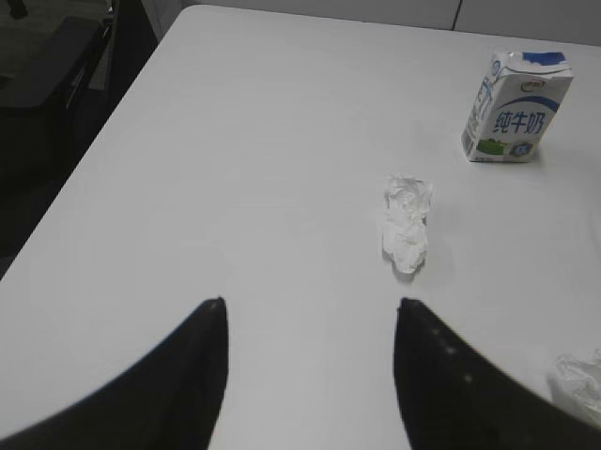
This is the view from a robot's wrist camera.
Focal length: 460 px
The TCP must translate sideways to align with the tissue at (408, 192), by 9.1 centimeters to the right.
Moving straight along its axis, the tool tip reaches the level of the tissue at (408, 192) after 28.7 centimeters.
